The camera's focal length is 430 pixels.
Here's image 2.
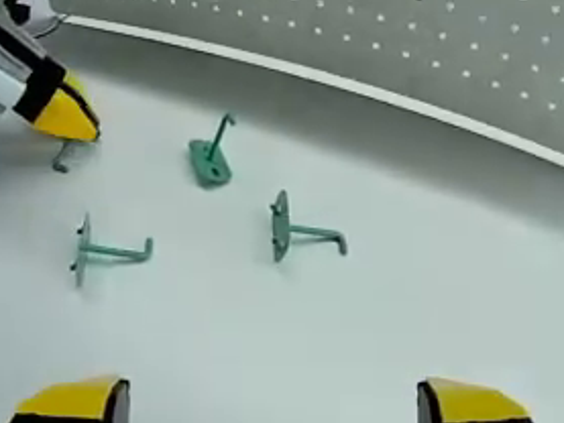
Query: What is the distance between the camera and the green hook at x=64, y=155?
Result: 0.296m
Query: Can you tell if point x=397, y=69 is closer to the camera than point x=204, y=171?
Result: no
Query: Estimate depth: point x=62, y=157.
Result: 0.294m
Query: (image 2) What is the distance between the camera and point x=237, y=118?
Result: 0.334m
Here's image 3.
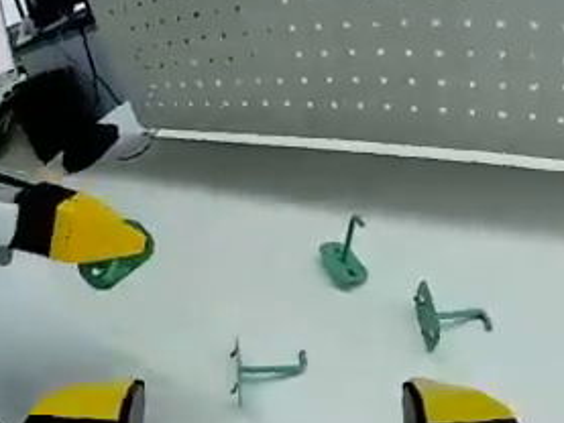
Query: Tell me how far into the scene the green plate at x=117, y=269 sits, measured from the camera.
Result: 0.201m
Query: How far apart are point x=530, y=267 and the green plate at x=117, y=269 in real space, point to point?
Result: 0.257m
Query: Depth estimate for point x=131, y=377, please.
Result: 0.269m
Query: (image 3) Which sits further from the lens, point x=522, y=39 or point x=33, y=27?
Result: point x=33, y=27
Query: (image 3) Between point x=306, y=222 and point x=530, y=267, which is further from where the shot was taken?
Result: point x=306, y=222
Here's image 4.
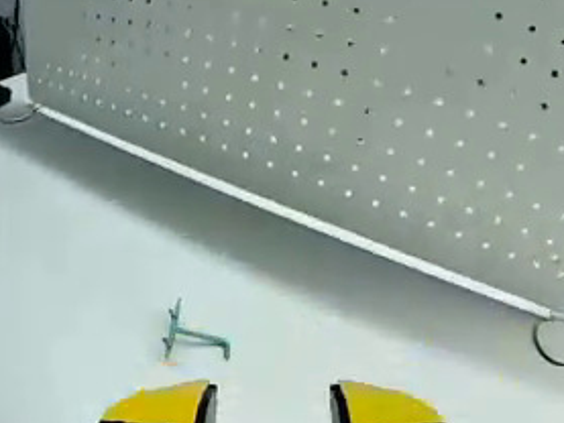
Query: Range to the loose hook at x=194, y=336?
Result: 0.281m
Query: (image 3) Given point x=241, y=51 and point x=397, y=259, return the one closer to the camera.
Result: point x=397, y=259
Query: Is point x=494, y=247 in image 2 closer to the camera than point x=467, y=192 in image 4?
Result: yes
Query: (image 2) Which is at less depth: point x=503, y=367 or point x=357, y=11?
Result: point x=503, y=367
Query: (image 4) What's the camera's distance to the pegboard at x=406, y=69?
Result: 0.301m
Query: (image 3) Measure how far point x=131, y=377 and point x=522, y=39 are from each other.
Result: 0.371m
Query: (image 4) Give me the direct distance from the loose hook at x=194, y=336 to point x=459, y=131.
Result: 0.244m
